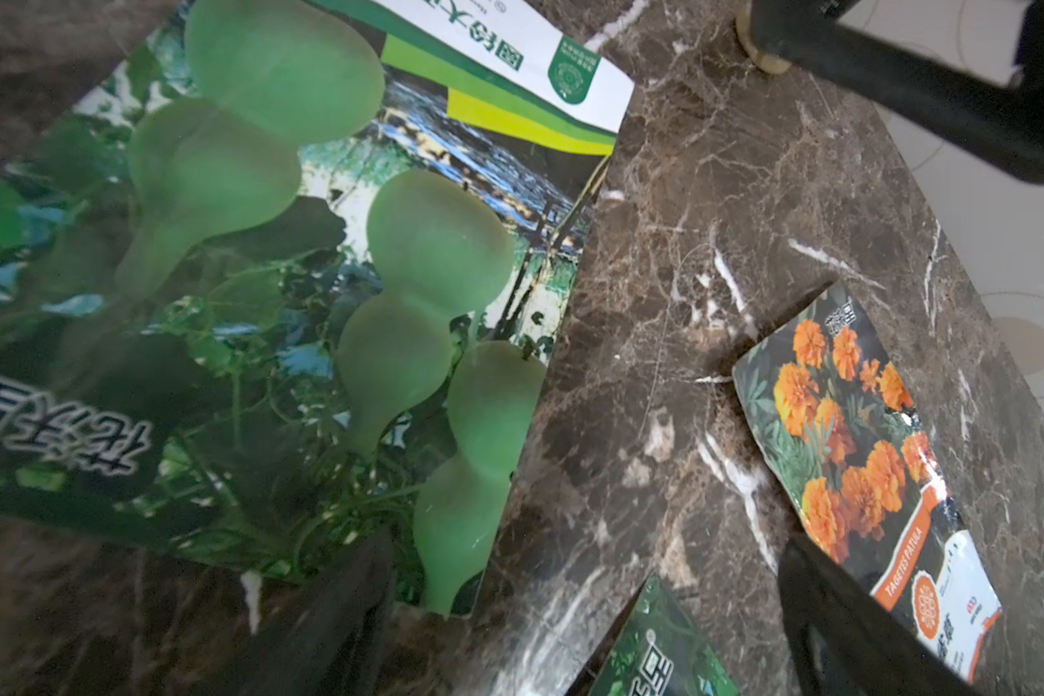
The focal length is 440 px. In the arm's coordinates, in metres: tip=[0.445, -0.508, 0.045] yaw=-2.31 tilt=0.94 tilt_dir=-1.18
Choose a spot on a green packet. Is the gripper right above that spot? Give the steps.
Green packet: at (659, 666)
Spot straight below the gripper: (528, 547)
Gap right in the picture: about 0.040 m
Gap up in the picture: about -0.030 m
Picture right, in the arm's axes = (cos(yaw), sin(yaw)) = (cos(-2.31), sin(-2.31)) = (-0.674, -0.739)
Picture up, in the arm's axes = (-sin(yaw), cos(yaw)) = (0.739, -0.674)
Move = gap right * picture right + gap up * picture up = 0.040 * (-0.674, -0.739) + (-0.030) * (0.739, -0.674) = (-0.049, -0.009) m
Target = tip + move = (0.445, -0.508) + (-0.049, -0.009) = (0.396, -0.517) m
Distance to move = sqrt((-0.049)^2 + (-0.009)^2) = 0.050 m
Lined up (within 0.02 m)? 0.050 >= 0.02, so no
